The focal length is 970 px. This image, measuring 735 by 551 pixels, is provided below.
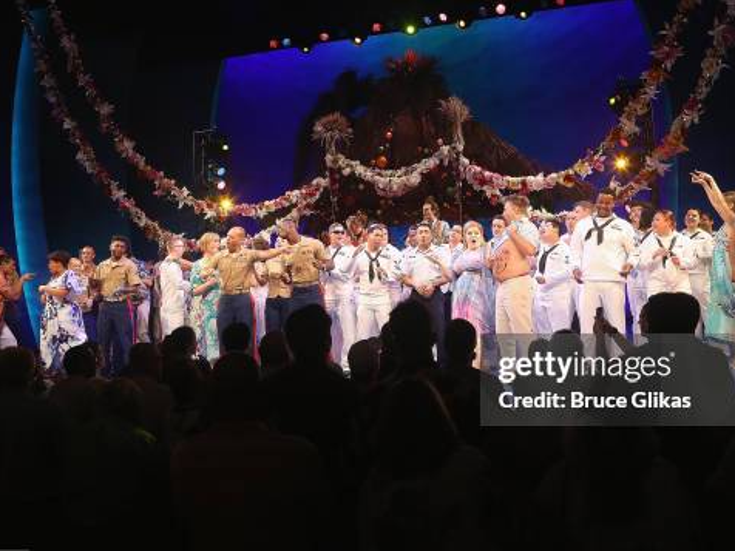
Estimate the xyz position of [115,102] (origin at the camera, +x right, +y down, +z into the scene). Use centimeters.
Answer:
(-408, -280, 1589)

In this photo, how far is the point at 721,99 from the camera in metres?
13.3

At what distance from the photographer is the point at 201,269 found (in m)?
12.7

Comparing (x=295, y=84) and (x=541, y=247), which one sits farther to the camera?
(x=295, y=84)

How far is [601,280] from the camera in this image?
34.0 feet

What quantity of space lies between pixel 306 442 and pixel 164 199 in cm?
1337

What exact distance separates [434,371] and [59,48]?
13036 mm

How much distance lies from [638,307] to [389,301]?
10.1ft

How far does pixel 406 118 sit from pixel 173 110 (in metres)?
4.01

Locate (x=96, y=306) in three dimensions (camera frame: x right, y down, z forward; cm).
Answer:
(-378, 43, 1374)

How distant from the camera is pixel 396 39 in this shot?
55.1 ft

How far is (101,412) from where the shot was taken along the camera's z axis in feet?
14.2

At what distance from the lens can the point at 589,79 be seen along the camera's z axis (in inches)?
619

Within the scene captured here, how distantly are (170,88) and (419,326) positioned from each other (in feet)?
43.1

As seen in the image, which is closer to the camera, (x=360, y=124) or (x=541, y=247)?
(x=541, y=247)

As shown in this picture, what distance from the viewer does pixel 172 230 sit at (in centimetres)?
1641

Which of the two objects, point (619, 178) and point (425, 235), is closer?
point (425, 235)

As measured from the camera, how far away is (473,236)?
37.3ft

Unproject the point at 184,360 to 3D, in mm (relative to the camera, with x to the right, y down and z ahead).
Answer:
(-959, 445, 5142)

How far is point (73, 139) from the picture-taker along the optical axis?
50.6 feet

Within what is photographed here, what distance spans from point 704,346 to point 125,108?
1338cm

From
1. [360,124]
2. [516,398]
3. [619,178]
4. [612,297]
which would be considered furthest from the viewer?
[360,124]

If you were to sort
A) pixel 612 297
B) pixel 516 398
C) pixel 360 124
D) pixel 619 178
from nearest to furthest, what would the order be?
pixel 516 398, pixel 612 297, pixel 619 178, pixel 360 124
